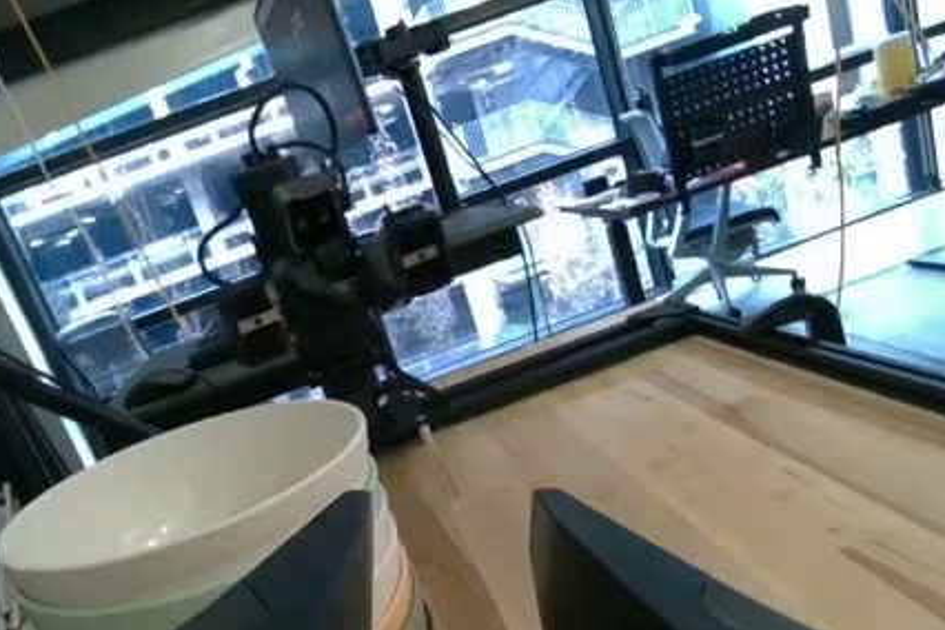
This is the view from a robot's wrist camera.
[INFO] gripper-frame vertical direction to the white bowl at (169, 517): Down.
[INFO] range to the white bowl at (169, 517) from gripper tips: 26.4 cm.
